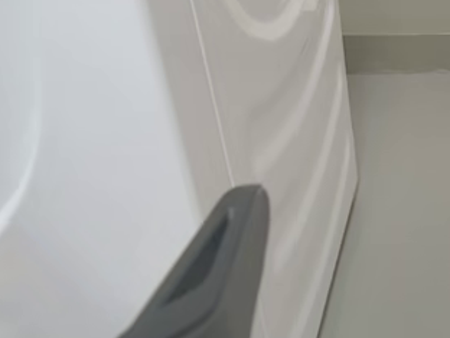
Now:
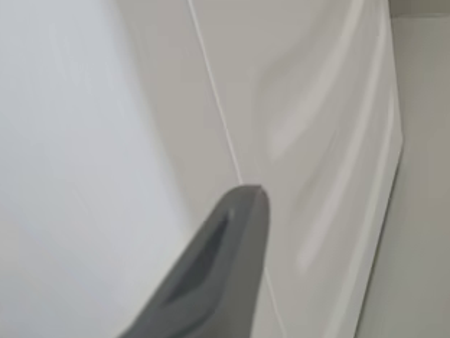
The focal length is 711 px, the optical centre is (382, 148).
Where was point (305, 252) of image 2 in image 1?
[278, 256]
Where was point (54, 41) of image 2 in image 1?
[118, 86]
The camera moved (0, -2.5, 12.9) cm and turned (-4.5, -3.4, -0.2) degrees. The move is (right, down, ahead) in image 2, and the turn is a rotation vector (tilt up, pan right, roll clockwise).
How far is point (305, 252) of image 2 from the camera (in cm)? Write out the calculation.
In image 1: (278, 256)
Lens distortion: small
Corrected for the turn = (278, 256) rotated by (4.5, 3.4, 0.2) degrees = (321, 199)
Shift in y = 199 - 252 = -53 px
Pixels from centre = 199 - 148 = 51 px
Depth = (focal length * move down - pixels from centre * move ahead) / shift = (711 * (-2.5) - 51 * 12.9) / (-53) = (-1777.5 - 657.9) / (-53) = -2435.4 / (-53) = 46.0 cm
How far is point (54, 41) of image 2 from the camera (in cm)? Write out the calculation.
In image 1: (118, 86)
Lens distortion: small
Corrected for the turn = (118, 86) rotated by (4.5, 3.4, 0.2) degrees = (163, 30)
Shift in x = 163 - 54 = 109 px
Pixels from centre = 163 - 382 = -219 px
Depth = (focal length * move right - pixels from centre * move ahead) / shift = (711 * 0 - (-219) * 12.9) / 109 = (0 - (-2825.1)) / 109 = 2825.1 / 109 = 25.9 cm
